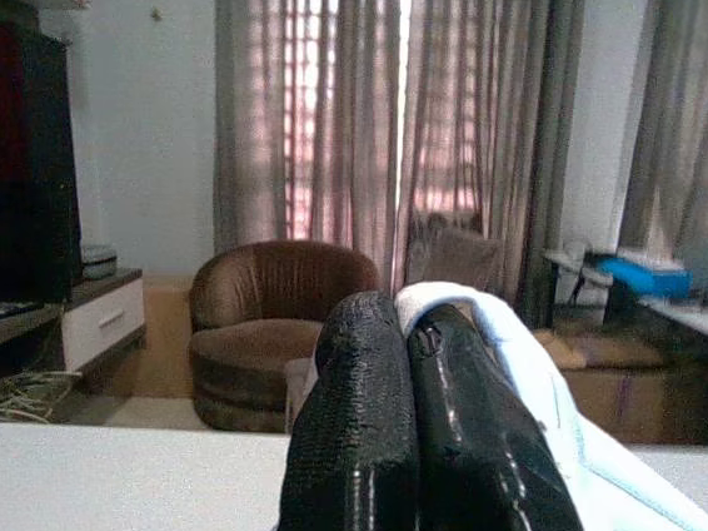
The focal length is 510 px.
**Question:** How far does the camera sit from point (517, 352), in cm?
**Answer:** Point (517, 352) sits about 9.5 cm away.

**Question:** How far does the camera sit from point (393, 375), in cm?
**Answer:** Point (393, 375) sits about 6.9 cm away.

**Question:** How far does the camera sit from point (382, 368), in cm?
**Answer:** Point (382, 368) sits about 6.9 cm away.

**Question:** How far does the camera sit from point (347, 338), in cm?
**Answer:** Point (347, 338) sits about 7.7 cm away.

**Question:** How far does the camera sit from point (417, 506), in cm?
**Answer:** Point (417, 506) sits about 6.0 cm away.

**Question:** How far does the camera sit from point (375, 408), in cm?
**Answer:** Point (375, 408) sits about 6.2 cm away.

